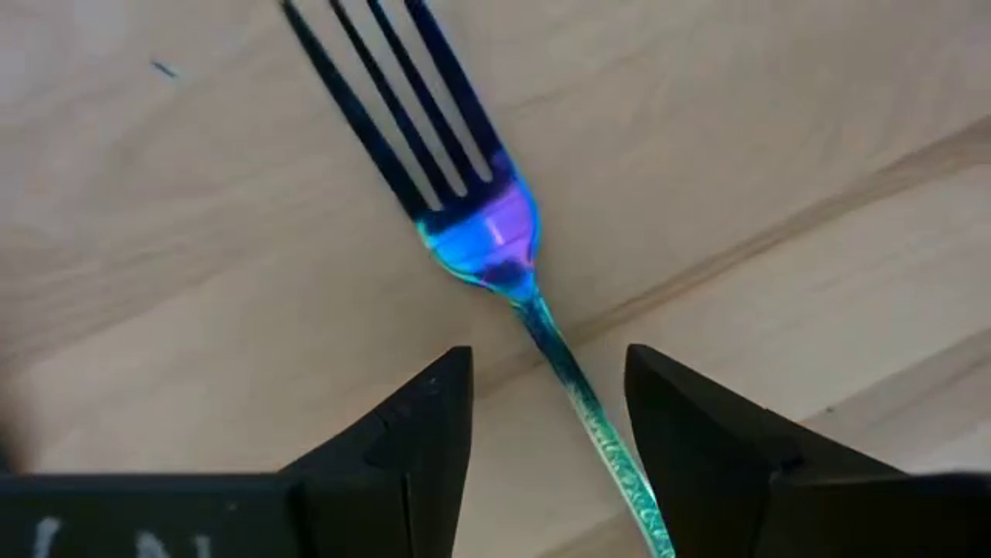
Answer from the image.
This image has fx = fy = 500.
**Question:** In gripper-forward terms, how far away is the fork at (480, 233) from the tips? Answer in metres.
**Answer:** 0.010

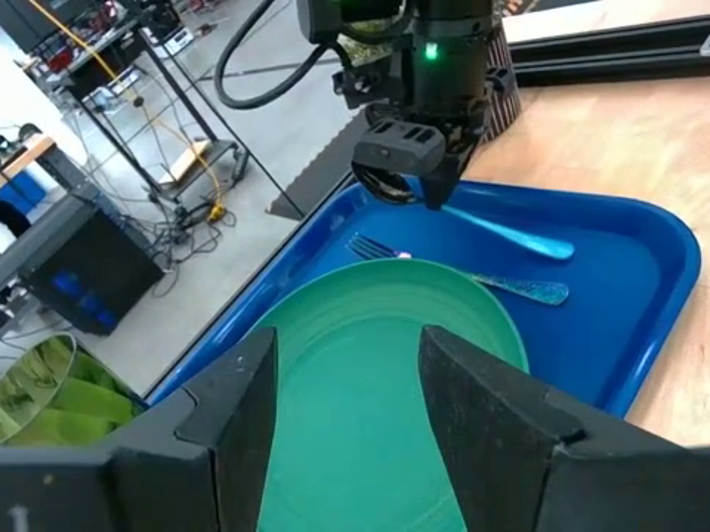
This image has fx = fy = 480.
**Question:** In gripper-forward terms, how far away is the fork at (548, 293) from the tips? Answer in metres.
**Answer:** 0.233

